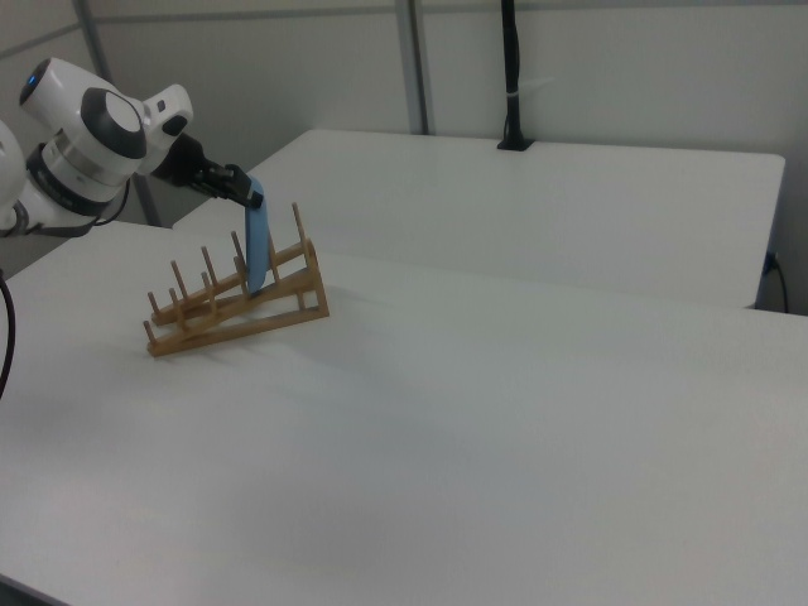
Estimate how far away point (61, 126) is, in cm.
90.7
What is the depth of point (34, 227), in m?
0.90
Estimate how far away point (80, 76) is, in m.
0.95
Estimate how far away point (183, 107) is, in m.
1.01
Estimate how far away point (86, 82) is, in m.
0.95
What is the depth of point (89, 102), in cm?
91.6
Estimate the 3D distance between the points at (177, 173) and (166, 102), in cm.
9.8
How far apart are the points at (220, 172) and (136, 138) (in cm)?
17.8
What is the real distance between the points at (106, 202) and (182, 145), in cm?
15.1
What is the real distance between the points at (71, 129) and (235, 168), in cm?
24.7
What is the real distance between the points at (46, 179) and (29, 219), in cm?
6.4
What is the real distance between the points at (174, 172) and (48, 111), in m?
0.19
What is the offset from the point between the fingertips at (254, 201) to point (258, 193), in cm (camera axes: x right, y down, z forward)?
1.1, -0.8, -2.8
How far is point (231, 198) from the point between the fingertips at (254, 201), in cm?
3.6
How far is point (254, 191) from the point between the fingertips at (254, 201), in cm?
3.6
